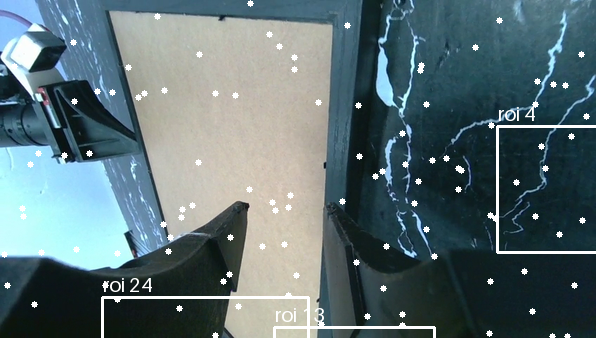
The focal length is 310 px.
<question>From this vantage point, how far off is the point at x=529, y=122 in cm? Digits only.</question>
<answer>11.0</answer>
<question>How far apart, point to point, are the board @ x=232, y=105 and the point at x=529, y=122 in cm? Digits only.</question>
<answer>18.3</answer>
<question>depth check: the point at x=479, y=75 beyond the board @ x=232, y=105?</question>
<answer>no</answer>
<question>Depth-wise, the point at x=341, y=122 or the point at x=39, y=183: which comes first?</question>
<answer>point at x=341, y=122</answer>
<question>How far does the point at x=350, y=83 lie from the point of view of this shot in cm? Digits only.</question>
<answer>15.1</answer>
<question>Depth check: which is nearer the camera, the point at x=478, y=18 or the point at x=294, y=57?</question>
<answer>point at x=478, y=18</answer>
